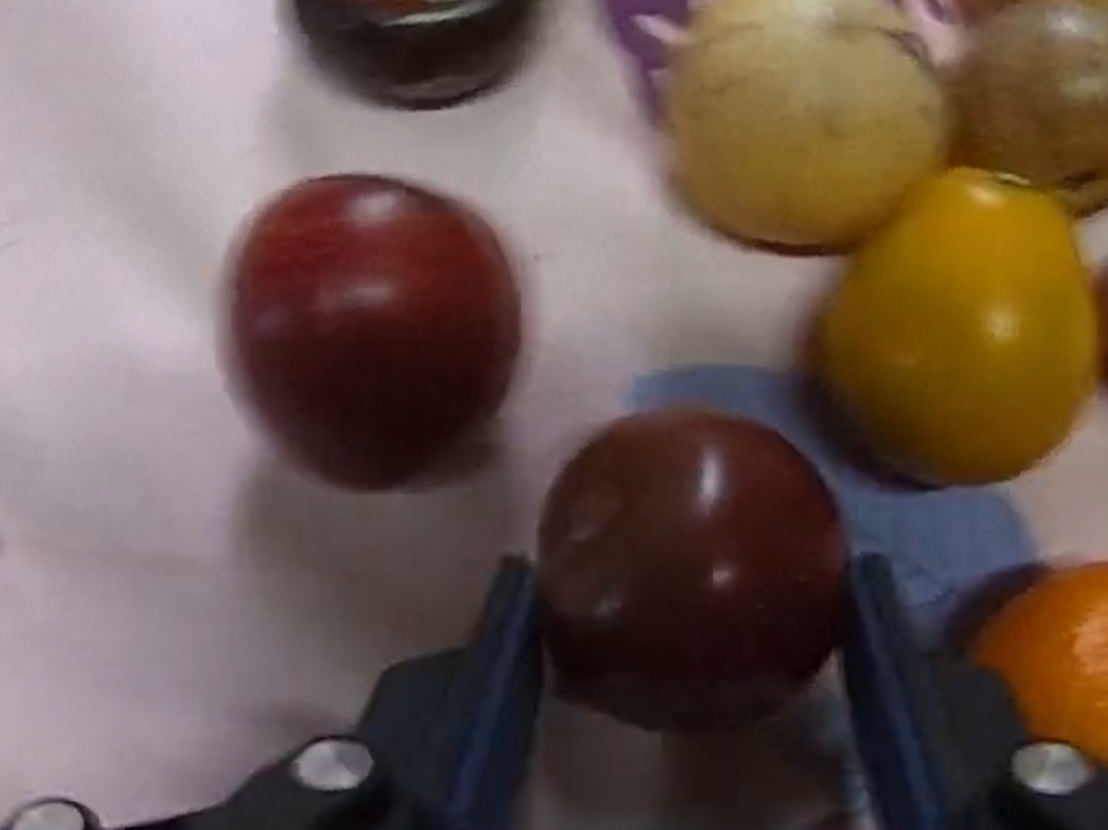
Say someone nudges the yellow tomato @ (958,331) straight away from the middle of the picture. Would it slide left or right? Answer: Right.
Is the tan round fruit @ (808,99)'s pixel x-coordinate less than half the image width? Answer: No.
